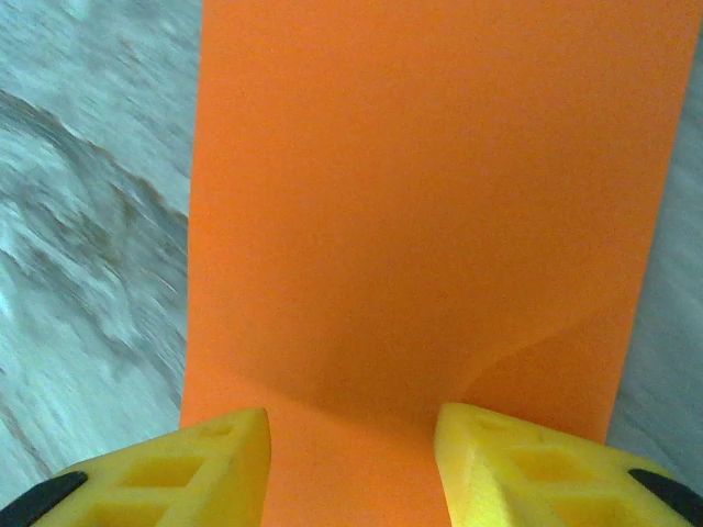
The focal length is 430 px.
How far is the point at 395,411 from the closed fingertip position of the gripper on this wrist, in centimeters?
1.0

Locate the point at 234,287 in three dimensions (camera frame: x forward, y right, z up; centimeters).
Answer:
(11.0, -3.0, -0.6)

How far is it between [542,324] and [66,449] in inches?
6.96

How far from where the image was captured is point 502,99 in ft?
0.257

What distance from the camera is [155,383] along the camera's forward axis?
0.134 m

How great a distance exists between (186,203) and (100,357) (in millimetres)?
69

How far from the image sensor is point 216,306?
114mm

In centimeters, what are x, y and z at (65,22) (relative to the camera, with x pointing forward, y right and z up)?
(12.6, -8.5, 7.2)

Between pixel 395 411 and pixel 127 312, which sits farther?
pixel 127 312

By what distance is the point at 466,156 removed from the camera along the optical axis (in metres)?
0.082

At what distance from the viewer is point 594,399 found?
0.079 m

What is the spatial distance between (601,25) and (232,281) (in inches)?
3.68

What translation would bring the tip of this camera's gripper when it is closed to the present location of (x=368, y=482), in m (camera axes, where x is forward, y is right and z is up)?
(0.012, 0.003, -0.018)

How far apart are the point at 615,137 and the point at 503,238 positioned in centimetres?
2.5

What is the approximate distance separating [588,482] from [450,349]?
0.112ft

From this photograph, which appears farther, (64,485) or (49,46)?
(49,46)

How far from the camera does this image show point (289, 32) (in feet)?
0.306

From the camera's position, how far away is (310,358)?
0.104 m

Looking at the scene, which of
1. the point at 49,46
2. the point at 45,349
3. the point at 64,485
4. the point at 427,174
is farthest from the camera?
the point at 45,349

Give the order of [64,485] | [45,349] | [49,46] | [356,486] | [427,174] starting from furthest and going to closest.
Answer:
[45,349] → [49,46] → [356,486] → [427,174] → [64,485]

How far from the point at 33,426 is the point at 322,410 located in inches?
5.50

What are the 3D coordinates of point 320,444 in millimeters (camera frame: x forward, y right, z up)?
(108, -8, -45)

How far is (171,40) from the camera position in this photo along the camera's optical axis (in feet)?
0.361

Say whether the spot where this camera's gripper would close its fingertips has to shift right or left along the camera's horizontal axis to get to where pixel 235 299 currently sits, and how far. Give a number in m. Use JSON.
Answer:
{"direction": "left", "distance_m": 0.031}

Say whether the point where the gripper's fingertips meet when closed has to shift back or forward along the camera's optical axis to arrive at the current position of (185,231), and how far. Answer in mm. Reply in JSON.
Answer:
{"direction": "forward", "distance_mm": 25}

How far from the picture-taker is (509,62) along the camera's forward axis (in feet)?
0.252
